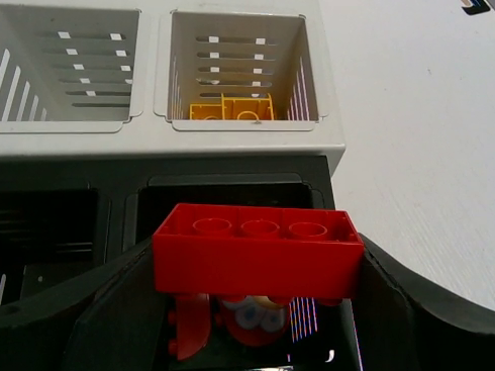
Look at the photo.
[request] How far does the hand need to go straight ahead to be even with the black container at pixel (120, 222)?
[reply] 13 mm
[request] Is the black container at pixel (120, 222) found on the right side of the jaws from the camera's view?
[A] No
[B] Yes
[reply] [A] No
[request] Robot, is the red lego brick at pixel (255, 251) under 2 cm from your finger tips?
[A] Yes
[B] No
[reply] [B] No
